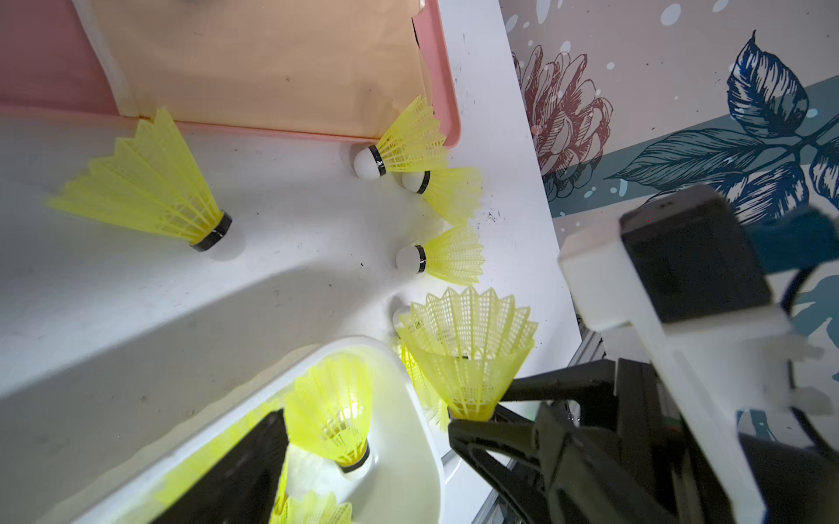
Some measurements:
> fingertips—the neon yellow-green plastic shuttlecock near (x=330, y=399) distance? Give it in cm. A rough figure will do.
Roughly 12 centimetres.
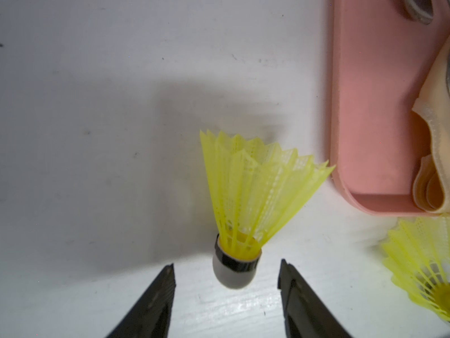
> fingertips—the pink tray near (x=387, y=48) distance? Give it in cm. A rough figure will do.
Roughly 18 centimetres.
